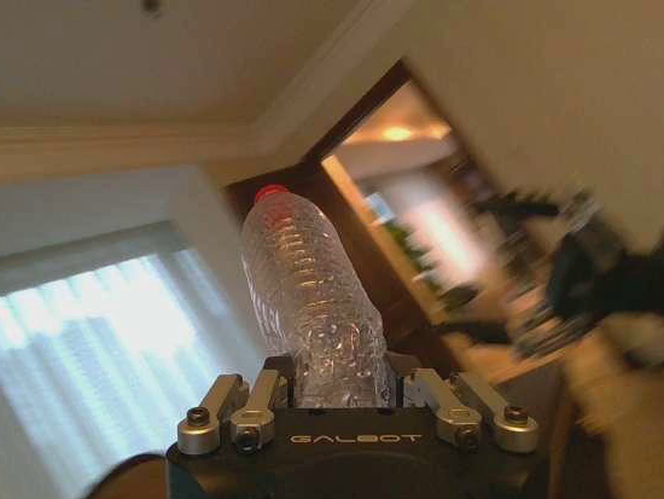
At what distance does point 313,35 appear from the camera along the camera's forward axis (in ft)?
8.647

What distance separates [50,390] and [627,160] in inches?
120.20

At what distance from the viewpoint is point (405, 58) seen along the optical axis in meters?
2.650

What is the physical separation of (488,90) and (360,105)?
728 mm

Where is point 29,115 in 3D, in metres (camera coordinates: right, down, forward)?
(-1.232, -0.547, 1.890)

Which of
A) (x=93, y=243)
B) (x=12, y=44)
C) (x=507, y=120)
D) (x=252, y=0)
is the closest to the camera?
(x=12, y=44)

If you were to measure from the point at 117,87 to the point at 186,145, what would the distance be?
590 mm

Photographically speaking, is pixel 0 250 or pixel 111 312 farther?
pixel 111 312

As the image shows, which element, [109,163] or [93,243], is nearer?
[109,163]

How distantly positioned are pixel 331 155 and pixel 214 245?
96.8 cm

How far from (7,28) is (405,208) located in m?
2.525

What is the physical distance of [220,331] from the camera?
329.1 cm

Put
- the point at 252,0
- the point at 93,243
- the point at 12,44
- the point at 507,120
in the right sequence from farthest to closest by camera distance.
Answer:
the point at 93,243 → the point at 507,120 → the point at 252,0 → the point at 12,44

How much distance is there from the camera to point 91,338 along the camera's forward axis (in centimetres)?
265.3

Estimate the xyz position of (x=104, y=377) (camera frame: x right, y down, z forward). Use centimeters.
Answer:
(-126.5, 71.1, 258.0)

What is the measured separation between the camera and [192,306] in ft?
10.672

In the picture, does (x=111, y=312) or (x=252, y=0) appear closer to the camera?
(x=252, y=0)

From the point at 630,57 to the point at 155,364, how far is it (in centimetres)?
294.2

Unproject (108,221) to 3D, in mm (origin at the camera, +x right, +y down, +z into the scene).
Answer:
(-1270, -158, 2650)

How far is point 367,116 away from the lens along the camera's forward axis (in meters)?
2.904

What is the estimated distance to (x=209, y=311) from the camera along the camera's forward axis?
3.328 metres

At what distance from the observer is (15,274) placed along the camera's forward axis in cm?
255.6

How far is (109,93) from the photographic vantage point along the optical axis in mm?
2061
